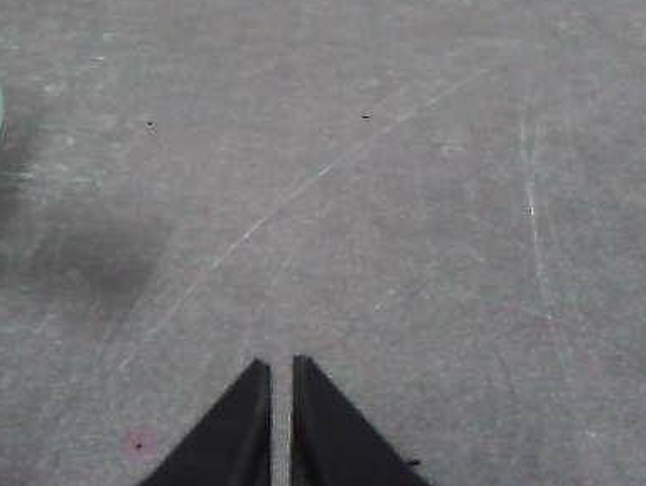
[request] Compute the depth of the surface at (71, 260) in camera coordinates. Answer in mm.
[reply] 316 mm
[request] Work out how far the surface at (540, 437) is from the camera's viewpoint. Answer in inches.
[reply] 10.7 in
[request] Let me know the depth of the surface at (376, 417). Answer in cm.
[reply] 26.9 cm
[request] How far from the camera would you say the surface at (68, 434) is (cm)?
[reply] 24.8 cm
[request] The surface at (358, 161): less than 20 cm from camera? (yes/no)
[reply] No
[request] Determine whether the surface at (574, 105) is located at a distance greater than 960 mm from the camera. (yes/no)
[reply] No
